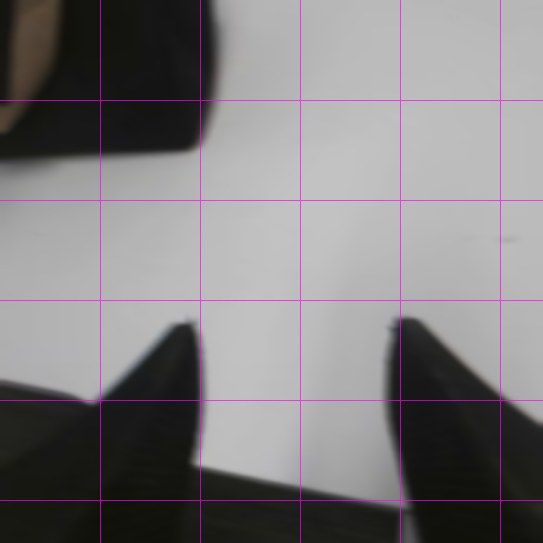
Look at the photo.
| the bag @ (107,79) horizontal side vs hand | left |
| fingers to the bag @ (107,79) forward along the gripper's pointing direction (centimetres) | 26.9 |
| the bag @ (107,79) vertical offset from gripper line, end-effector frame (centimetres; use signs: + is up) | 2.6 |
